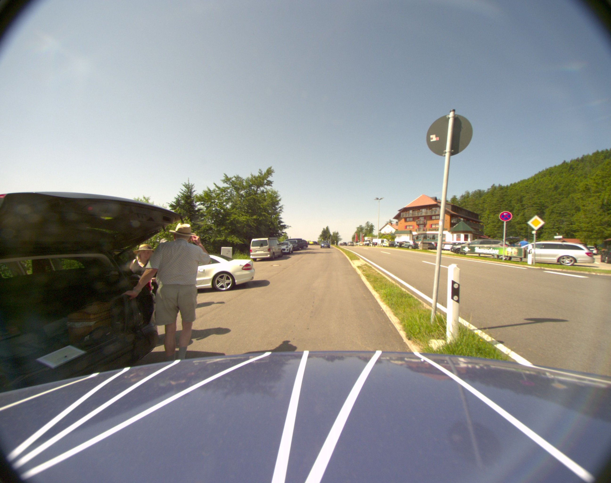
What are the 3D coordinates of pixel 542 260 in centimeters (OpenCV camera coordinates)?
(1517, 108, 1382)

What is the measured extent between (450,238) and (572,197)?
89.3 feet

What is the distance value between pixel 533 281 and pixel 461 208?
85.4 meters

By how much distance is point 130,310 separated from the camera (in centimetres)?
214

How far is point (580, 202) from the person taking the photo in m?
50.6

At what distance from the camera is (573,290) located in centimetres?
667

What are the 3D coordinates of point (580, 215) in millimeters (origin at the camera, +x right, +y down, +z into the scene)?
(65020, -6734, 51040)

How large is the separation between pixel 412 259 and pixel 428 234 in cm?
7010

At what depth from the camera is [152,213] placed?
51.6 ft

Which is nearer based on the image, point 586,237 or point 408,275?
point 408,275

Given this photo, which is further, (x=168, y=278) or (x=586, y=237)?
(x=586, y=237)

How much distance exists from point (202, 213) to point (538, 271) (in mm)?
24501

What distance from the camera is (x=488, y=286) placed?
7251 millimetres

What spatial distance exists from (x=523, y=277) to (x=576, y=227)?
61.2 metres

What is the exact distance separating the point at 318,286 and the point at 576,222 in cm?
6807

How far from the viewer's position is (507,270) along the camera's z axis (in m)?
10.8

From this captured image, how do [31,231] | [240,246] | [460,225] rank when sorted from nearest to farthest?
1. [31,231]
2. [240,246]
3. [460,225]

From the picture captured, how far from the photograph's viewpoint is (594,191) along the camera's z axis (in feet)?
151

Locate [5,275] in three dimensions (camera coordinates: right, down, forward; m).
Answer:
(-2.39, 0.25, 1.70)

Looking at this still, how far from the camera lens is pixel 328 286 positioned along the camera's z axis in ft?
26.3

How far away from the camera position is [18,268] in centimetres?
174

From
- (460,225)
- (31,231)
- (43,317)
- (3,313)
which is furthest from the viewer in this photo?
(460,225)

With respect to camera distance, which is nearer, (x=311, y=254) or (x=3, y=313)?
(x=3, y=313)
